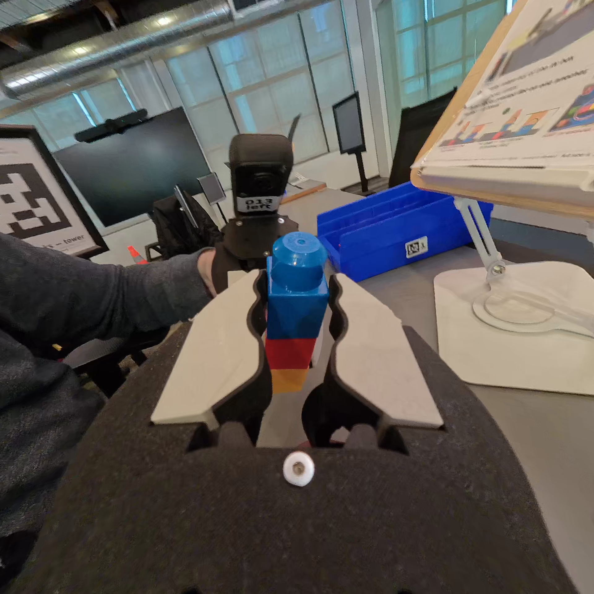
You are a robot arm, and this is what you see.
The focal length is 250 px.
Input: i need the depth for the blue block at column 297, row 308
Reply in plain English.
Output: The blue block at column 297, row 308 sits 13.0 centimetres from the camera.
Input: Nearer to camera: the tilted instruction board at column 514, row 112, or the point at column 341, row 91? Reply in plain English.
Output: The tilted instruction board at column 514, row 112 and the point at column 341, row 91 differ in depth, and the closer of them is the tilted instruction board at column 514, row 112.
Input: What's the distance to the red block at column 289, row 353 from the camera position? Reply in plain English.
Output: The red block at column 289, row 353 has a depth from the camera of 15.7 centimetres.
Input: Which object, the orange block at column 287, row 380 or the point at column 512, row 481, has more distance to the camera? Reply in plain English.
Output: When the orange block at column 287, row 380 and the point at column 512, row 481 are compared by camera distance, the farther is the orange block at column 287, row 380.
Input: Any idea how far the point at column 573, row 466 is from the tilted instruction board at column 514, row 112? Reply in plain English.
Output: The estimated distance from the tilted instruction board at column 514, row 112 to the point at column 573, row 466 is 29.5 centimetres.
